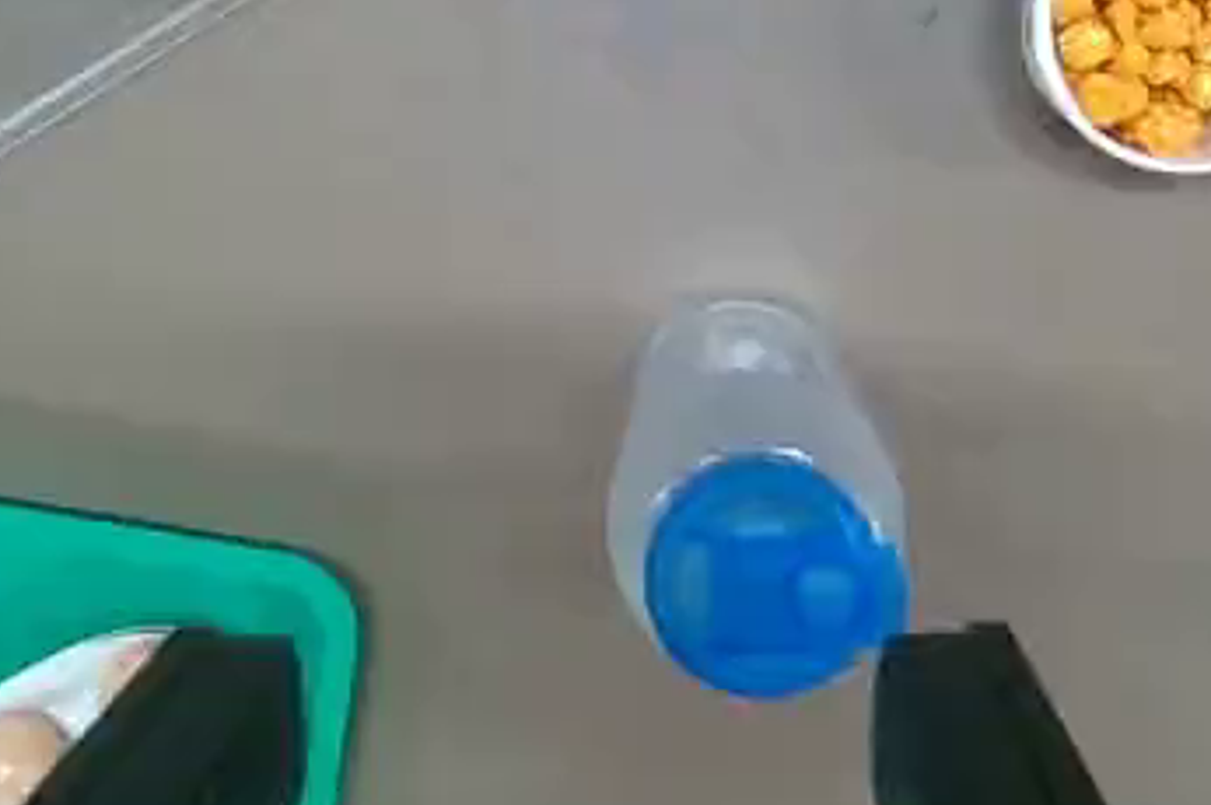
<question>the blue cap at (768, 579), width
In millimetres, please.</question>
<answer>63 millimetres</answer>
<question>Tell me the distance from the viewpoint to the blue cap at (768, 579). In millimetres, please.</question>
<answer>350 millimetres</answer>
